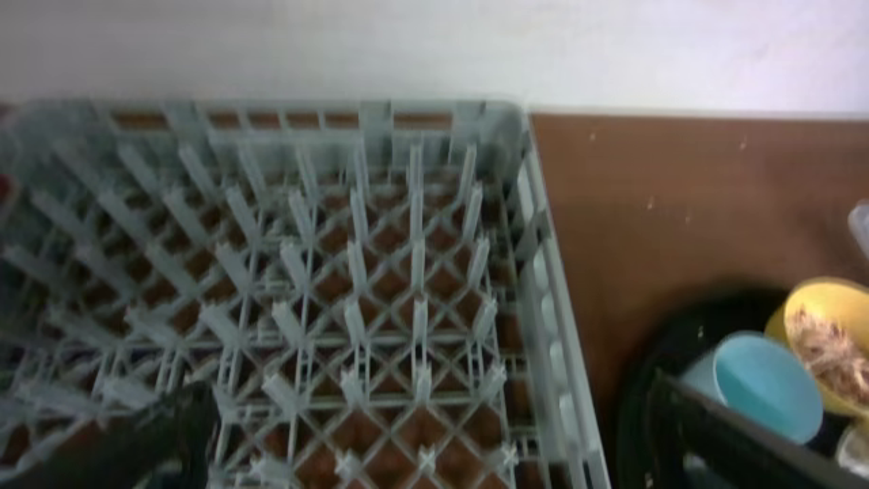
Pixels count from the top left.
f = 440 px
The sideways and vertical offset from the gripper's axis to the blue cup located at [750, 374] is 25 centimetres right and 17 centimetres down.
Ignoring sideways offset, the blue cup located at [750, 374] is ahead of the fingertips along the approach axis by 20 centimetres.
